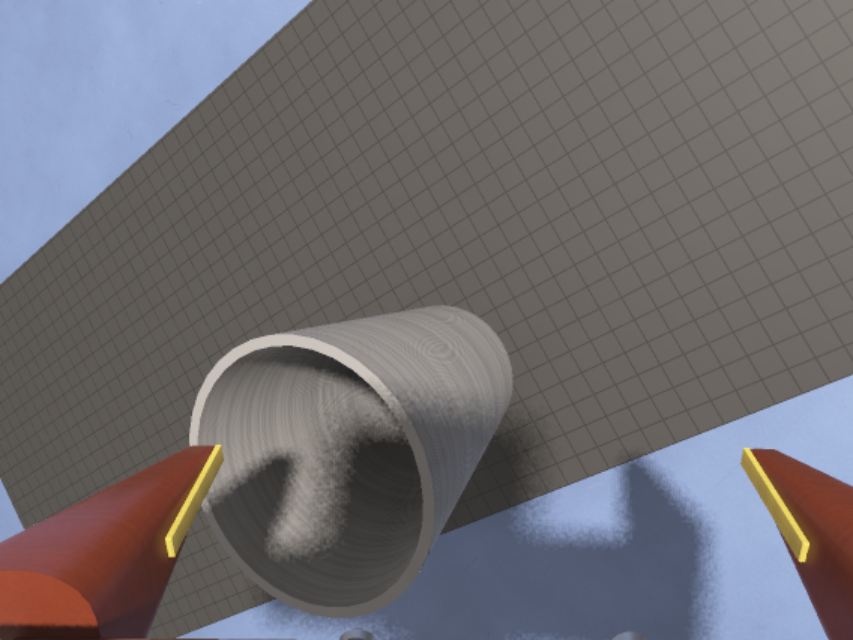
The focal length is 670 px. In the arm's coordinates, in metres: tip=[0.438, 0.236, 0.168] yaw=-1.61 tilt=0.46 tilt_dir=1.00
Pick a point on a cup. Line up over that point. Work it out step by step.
Cup: pixel (344, 452)
Spot straight below the gripper: (594, 327)
Offset right in the image ≈ -0.077 m
Offset up in the image ≈ -0.044 m
Image right, in the arm's axes = (cos(yaw), sin(yaw)) = (cos(-1.61), sin(-1.61)) = (-0.039, -0.999)
Image up, in the arm's axes = (-sin(yaw), cos(yaw)) = (0.999, -0.039)
Move = offset right × image right + offset up × image up = -0.077 × (-0.039, -0.999) + (-0.044) × (0.999, -0.039) = (-0.041, 0.079) m
New position = tip + move = (0.438, 0.236) + (-0.041, 0.079) = (0.397, 0.315) m
Distance to move = √((-0.041)² + 0.079²) = 0.089 m
Lined up to begin with (within 0.02 m)? 0.089 ≥ 0.02, so no
